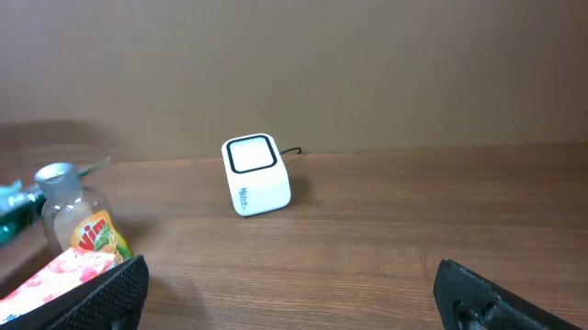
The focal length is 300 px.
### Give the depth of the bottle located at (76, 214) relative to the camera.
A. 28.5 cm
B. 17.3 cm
A.

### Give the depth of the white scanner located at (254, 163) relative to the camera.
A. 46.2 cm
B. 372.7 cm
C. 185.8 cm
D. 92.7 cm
A.

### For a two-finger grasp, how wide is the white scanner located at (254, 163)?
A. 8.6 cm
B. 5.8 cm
A.

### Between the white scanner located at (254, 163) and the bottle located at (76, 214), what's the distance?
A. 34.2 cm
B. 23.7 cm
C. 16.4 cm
B.

